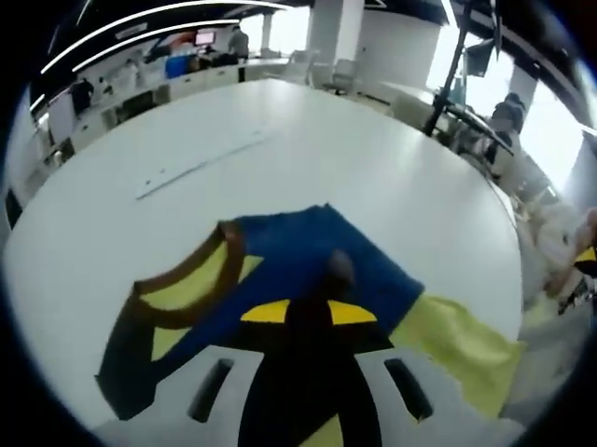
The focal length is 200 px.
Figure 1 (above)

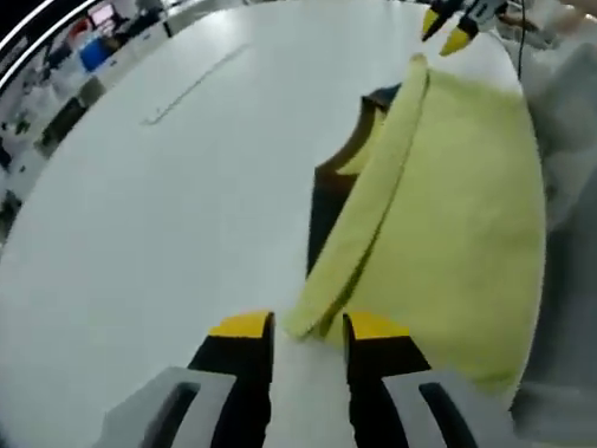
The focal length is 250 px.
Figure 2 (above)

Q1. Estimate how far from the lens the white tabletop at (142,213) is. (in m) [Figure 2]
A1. 0.265 m

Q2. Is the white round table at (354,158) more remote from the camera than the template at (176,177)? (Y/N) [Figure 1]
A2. Y

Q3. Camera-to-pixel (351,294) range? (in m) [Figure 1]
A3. 0.165 m

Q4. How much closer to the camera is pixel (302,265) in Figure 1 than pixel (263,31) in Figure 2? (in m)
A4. 0.301 m

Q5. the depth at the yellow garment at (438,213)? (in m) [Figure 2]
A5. 0.189 m

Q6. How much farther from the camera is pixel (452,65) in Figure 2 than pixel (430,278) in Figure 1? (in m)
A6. 0.099 m

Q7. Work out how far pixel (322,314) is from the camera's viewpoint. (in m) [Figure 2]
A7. 0.164 m

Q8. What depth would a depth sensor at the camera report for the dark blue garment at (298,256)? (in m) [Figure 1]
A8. 0.188 m

